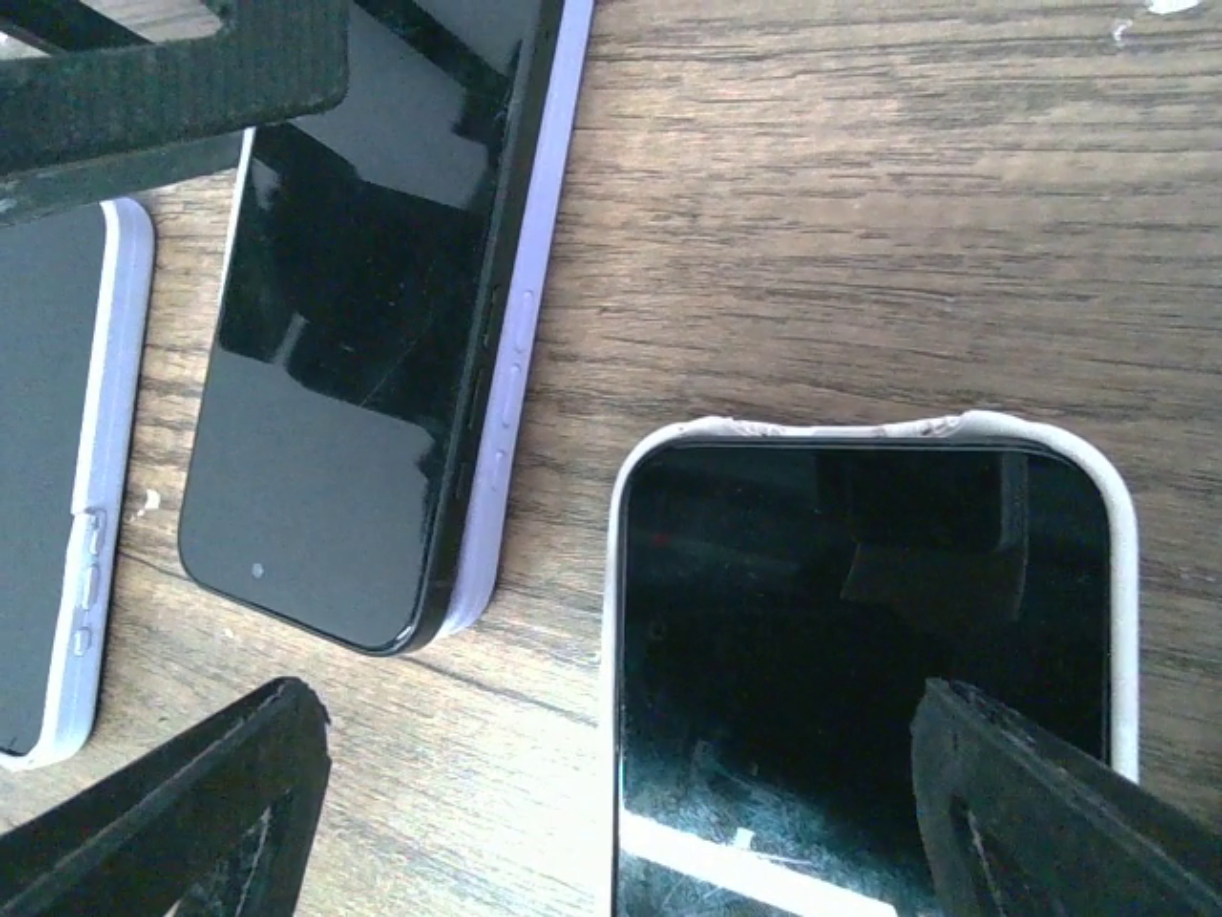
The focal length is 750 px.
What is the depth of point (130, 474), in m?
0.194
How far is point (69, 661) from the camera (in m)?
0.186
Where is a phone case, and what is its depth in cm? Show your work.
Position in the image: (69, 707)
Endpoints: (42, 765), (142, 209)
Size in the image = sqrt((142 - 42)**2 + (765 - 209)**2) = 565 px
Actual size ~ 14.5 cm
Depth = focal length * actual size / size in the image = 750 * 14.5 / 565 = 19.2 cm
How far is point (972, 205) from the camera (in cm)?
11.7
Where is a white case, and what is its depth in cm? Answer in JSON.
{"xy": [978, 425], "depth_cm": 10.7}
